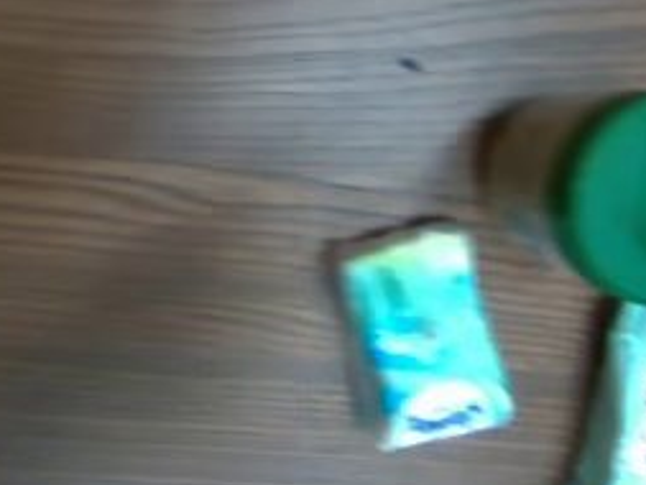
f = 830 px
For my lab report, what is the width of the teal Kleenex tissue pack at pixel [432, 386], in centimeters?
4.7
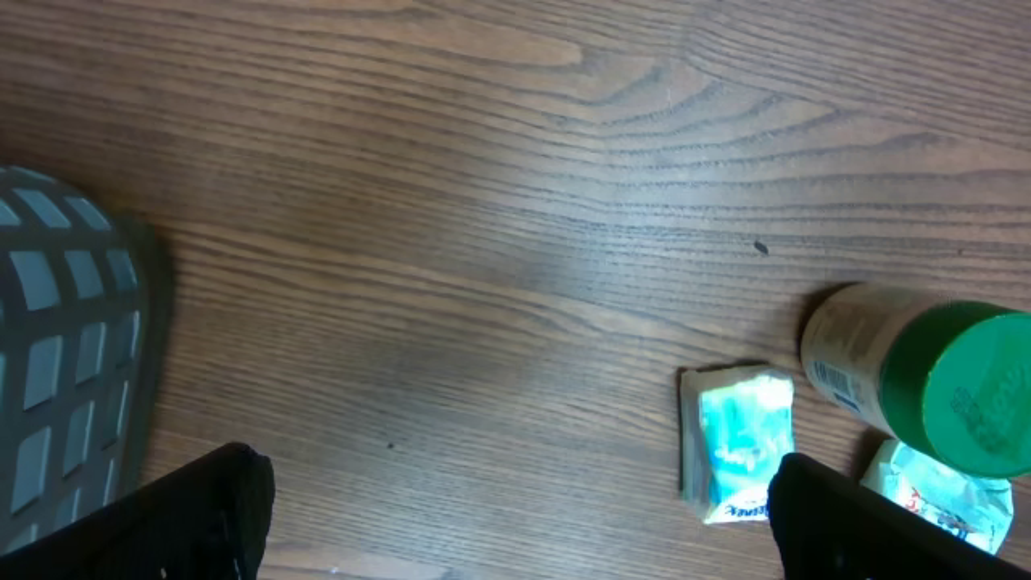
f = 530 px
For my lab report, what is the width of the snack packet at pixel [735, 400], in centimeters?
5.2
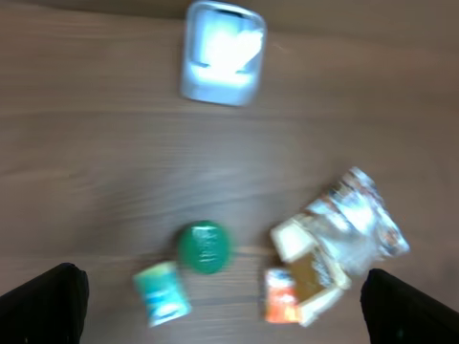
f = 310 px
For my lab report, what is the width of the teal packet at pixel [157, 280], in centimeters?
5.2
